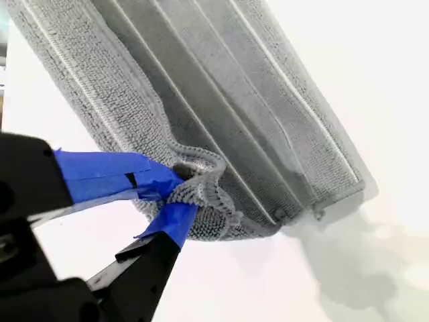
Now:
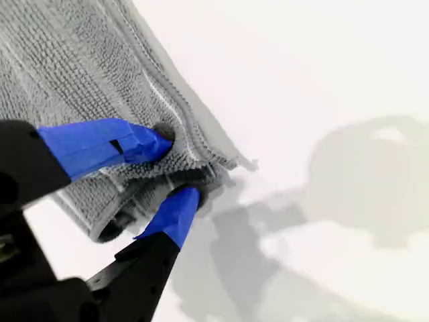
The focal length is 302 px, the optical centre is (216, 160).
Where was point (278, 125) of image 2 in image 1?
[399, 135]
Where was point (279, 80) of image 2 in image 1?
[397, 97]
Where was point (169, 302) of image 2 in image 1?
[300, 300]
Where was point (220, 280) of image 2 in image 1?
[349, 280]
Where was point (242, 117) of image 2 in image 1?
[364, 130]
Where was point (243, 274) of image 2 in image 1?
[372, 275]
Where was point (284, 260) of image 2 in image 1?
[413, 261]
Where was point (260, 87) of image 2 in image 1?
[379, 104]
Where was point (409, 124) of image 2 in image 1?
out of view
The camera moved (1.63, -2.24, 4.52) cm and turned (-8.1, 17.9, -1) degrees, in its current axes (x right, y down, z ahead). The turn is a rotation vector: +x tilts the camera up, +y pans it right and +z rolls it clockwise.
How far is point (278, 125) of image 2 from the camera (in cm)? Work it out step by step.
Same point in image 1: (399, 135)
Lens distortion: small
With the camera's turn undone = (399, 135) rotated by (8.1, -17.9, 1) degrees = (290, 99)
Parallax in y = 99 - 125 = -26 px
Pixels from centre = 99 - 160 = -61 px
Depth = (focal length * move down - pixels from centre * move ahead) / parallax = (302 * (-2.24) - (-61) * 4.52) / (-26) = (-676.48 - (-275.72)) / (-26) = -400.76 / (-26) = 15.4 cm
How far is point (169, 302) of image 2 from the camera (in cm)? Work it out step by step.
Same point in image 1: (300, 300)
Lens distortion: small
With the camera's turn undone = (300, 300) rotated by (8.1, -17.9, 1) degrees = (200, 248)
Parallax in y = 248 - 302 = -54 px
Pixels from centre = 248 - 160 = 88 px
Depth = (focal length * move down - pixels from centre * move ahead) / parallax = (302 * (-2.24) - 88 * 4.52) / (-54) = (-676.48 - 397.76) / (-54) = -1074.24 / (-54) = 19.9 cm
